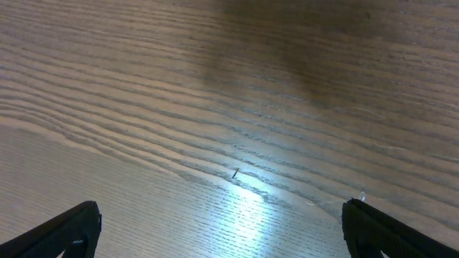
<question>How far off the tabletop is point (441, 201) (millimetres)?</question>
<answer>approximately 0 mm</answer>
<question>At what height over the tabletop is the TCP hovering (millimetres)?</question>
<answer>approximately 104 mm</answer>
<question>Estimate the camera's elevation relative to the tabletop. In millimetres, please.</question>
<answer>approximately 190 mm</answer>
